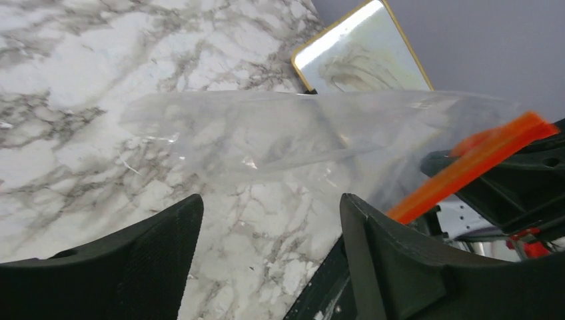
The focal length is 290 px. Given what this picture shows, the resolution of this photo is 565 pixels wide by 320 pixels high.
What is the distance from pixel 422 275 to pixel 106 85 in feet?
1.34

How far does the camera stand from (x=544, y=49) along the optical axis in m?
0.54

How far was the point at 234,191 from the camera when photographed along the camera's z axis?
17.09 inches

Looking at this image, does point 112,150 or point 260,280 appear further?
point 260,280

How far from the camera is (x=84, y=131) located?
32.9 cm

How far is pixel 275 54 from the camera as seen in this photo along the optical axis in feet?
1.86

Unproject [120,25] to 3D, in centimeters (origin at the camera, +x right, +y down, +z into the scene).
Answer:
(-22.3, -18.8, 38.7)

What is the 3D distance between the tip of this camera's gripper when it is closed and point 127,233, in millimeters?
72

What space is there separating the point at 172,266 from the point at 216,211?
1.008 ft

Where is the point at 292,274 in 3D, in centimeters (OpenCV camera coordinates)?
(1.1, 17.7, 46.1)

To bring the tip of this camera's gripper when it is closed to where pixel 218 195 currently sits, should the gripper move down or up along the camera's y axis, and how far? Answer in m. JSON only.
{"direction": "down", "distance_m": 0.027}

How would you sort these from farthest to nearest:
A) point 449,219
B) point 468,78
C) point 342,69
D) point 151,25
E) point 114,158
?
point 468,78, point 342,69, point 449,219, point 151,25, point 114,158

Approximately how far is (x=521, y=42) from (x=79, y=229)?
777 millimetres

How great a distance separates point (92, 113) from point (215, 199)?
18.5cm

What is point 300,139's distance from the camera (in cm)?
53.7

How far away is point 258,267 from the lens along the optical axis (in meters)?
0.43

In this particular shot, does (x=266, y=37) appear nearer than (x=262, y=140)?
No

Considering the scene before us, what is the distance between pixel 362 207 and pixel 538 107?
68.8 centimetres

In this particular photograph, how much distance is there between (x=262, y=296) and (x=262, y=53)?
0.42 m

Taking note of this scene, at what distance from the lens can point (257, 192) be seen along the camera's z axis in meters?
0.46

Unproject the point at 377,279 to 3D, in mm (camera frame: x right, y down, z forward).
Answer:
(29, 37, 91)

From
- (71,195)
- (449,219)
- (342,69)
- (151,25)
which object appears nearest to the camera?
(71,195)

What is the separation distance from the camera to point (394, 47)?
55.4cm

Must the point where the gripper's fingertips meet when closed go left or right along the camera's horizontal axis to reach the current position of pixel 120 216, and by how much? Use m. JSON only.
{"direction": "left", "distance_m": 0.183}

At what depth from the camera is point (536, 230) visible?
21.6 centimetres

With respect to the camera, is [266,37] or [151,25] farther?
[266,37]

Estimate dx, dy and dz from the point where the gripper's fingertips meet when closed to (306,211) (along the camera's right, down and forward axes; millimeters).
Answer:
(45, 66, 365)
